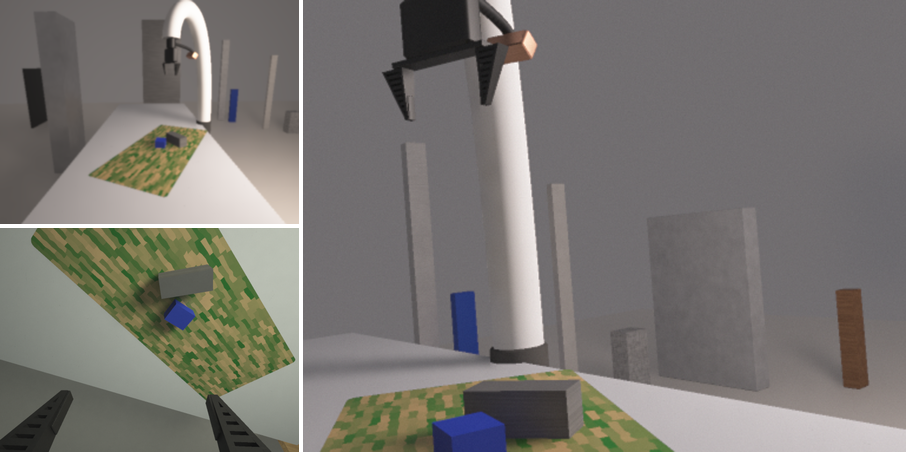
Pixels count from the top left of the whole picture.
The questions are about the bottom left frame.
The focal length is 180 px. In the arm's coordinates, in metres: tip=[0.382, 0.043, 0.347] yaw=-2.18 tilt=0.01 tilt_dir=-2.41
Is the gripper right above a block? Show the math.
Block: pixel (186, 281)
Going straight down, the gripper lands at: (150, 275)
Offset right in the picture: about 0.070 m
Offset up in the picture: about 0.001 m
Picture right, in the arm's axes = (cos(yaw), sin(yaw)) = (cos(-2.18), sin(-2.18)) = (-0.572, -0.820)
Picture up, in the arm's axes = (-sin(yaw), cos(yaw)) = (0.820, -0.572)
Move = offset right * picture right + offset up * picture up = 0.070 * (-0.572, -0.820) + 0.001 * (0.820, -0.572) = (-0.039, -0.058) m
Target = tip + move = (0.382, 0.043) + (-0.039, -0.058) = (0.343, -0.015) m
Distance to move = sqrt((-0.039)^2 + (-0.058)^2) = 0.070 m
Lined up (within 0.02 m)? 0.070 >= 0.02, so no
